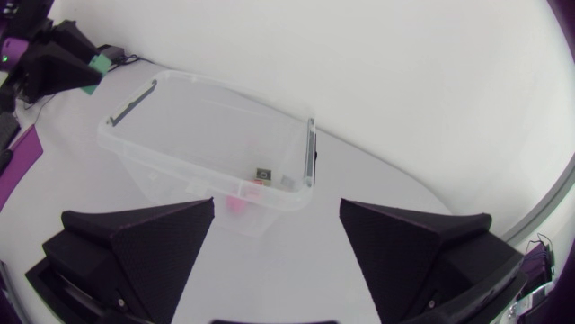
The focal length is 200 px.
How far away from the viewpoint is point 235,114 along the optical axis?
13.59 inches

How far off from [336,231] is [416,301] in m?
0.354

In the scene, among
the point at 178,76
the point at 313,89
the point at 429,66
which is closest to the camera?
the point at 178,76

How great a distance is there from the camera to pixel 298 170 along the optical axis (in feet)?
0.873

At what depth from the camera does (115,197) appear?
29.4cm

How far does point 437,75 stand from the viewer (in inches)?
14.27

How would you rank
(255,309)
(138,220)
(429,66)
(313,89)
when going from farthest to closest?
(313,89) > (429,66) > (255,309) > (138,220)

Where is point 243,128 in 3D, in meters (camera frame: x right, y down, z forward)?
(-0.065, -0.042, 0.360)

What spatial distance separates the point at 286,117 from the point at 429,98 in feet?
1.282

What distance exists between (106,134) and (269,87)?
46.8 cm

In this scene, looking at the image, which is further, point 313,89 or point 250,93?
point 313,89

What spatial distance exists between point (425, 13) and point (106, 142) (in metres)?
0.621

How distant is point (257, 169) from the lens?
0.403m

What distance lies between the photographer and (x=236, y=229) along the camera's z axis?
0.314 m

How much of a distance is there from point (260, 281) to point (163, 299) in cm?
27.2

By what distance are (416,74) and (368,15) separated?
181 mm

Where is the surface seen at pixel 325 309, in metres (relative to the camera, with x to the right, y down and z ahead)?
(0.076, 0.258, 0.256)

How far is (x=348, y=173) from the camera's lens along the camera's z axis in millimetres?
491

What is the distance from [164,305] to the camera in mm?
49

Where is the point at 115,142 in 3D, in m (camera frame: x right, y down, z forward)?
(-0.192, -0.011, 0.183)

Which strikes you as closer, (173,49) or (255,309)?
(255,309)

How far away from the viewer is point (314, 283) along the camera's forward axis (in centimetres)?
28.7
